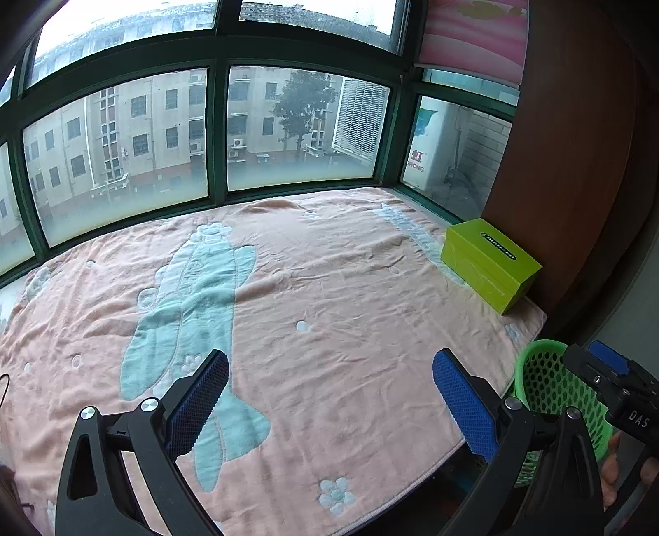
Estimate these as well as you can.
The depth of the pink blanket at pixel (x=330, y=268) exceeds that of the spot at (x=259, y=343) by 14.5cm.
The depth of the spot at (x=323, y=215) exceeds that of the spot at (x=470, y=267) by 17.5cm.
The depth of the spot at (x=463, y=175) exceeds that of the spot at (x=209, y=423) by 56.8cm.
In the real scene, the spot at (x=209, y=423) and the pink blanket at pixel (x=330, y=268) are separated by 33.6cm, point to point.
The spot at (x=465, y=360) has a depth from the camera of 33.9cm.
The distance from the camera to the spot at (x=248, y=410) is 25.6cm.
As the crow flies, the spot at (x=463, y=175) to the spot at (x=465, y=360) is 75.9cm.
